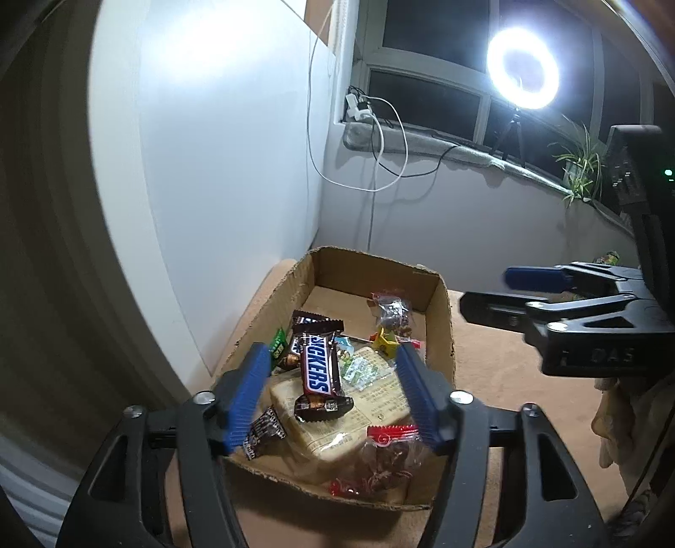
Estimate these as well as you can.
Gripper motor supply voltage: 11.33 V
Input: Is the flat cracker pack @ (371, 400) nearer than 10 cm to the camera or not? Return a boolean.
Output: false
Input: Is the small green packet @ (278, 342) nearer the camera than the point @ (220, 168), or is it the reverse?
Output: the point @ (220, 168)
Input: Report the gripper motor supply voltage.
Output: The gripper motor supply voltage is 11.33 V.
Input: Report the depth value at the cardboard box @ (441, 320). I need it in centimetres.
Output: around 25.7 cm
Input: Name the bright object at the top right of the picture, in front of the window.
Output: It is a lit ring light.
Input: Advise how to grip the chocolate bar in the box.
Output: Grip it gently by its sides.
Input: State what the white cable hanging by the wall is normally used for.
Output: It is normally used to carry electrical power to a device.
